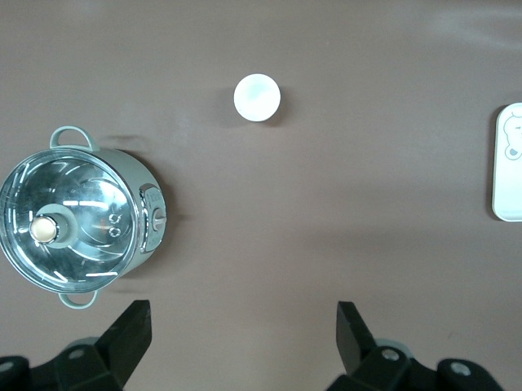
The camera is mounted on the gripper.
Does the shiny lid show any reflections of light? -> Yes, bright reflections of light are visible on the clear lid.
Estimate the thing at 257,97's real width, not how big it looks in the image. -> 7.9 cm wide.
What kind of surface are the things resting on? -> A plain greyish-beige surface
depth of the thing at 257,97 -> 54.2 cm, roughly.
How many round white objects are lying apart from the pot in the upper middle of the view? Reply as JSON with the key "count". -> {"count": 1}
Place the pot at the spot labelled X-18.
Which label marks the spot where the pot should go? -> X-18
